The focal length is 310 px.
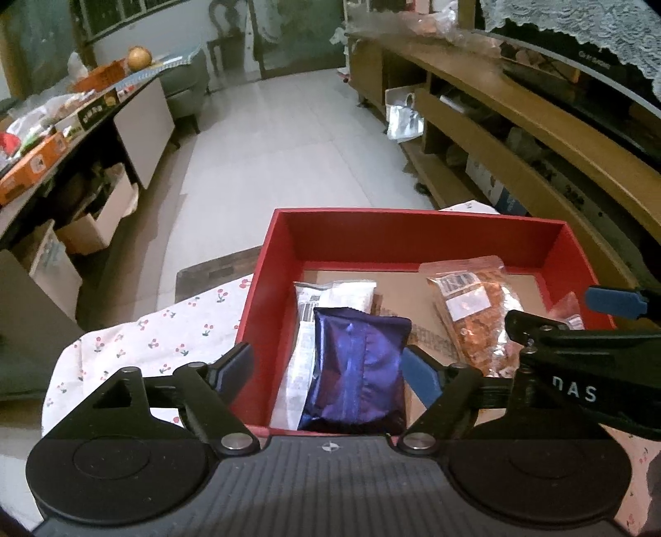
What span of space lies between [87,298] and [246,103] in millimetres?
1508

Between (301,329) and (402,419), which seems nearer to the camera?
(402,419)

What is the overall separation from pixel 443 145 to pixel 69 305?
0.94 metres

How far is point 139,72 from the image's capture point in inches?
40.64

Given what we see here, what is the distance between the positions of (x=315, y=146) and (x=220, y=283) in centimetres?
88.7

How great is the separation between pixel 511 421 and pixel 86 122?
2.743 ft

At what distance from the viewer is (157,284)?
27.42 inches

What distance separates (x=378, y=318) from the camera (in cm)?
23.5

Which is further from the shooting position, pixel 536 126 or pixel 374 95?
pixel 374 95

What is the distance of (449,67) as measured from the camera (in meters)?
0.47

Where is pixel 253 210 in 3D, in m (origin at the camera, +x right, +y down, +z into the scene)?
(-0.219, -0.199, 0.851)

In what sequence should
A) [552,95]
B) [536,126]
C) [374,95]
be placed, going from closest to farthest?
[536,126] → [552,95] → [374,95]

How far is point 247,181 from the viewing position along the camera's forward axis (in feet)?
3.15

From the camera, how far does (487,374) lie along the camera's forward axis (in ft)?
0.66

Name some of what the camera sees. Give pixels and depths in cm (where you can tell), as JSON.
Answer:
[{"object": "cluttered counter", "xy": [50, 132]}, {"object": "blue packet", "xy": [355, 368], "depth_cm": 20.6}, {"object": "white packet", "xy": [326, 298], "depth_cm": 25.4}, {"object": "red box", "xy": [413, 231], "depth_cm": 26.5}, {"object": "cherry-print cloth", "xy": [174, 331], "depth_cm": 26.9}]

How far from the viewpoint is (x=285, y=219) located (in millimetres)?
268

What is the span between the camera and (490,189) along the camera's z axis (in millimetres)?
582

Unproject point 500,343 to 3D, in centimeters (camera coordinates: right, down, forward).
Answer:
(13.2, 5.0, 21.1)
